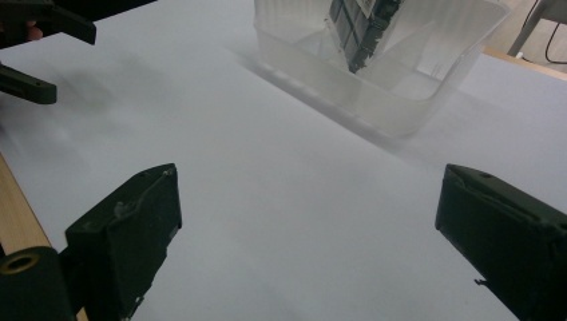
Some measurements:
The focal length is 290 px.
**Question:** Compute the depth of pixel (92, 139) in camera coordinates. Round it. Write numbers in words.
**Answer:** thirty centimetres

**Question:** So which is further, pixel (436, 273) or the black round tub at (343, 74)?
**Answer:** not in frame

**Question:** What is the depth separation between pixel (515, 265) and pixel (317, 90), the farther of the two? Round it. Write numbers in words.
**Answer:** twenty-six centimetres

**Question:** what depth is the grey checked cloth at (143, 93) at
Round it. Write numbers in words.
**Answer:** not visible

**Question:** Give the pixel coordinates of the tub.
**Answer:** (393, 100)

